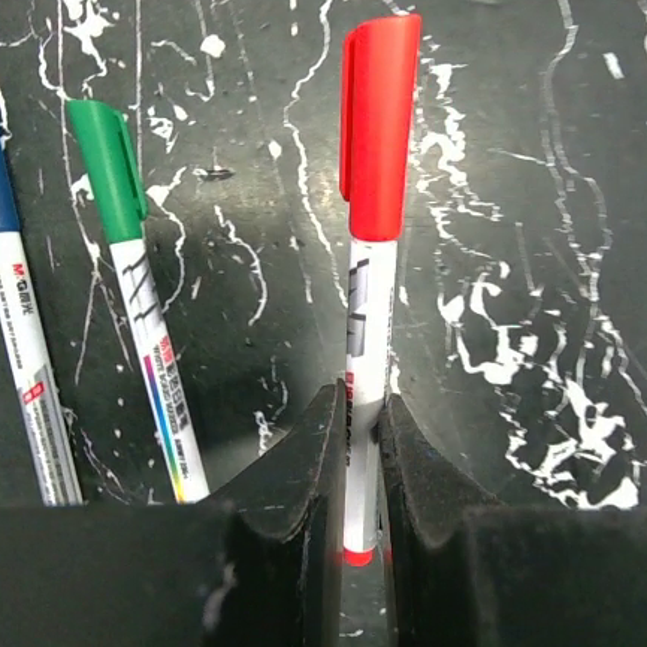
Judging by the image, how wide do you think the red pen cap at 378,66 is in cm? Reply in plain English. The real-world width of the red pen cap at 378,66 is close to 1.3cm.
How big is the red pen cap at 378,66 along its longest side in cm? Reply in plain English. The actual length of the red pen cap at 378,66 is close to 4.0cm.
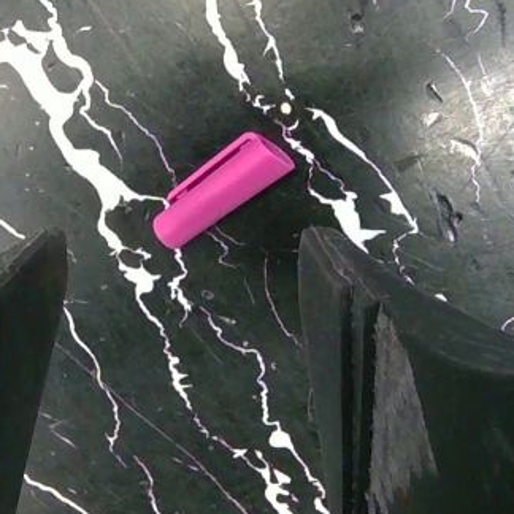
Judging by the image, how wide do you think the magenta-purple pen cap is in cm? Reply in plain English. The real-world width of the magenta-purple pen cap is close to 1.4cm.
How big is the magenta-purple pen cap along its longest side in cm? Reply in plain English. The actual length of the magenta-purple pen cap is close to 4.1cm.
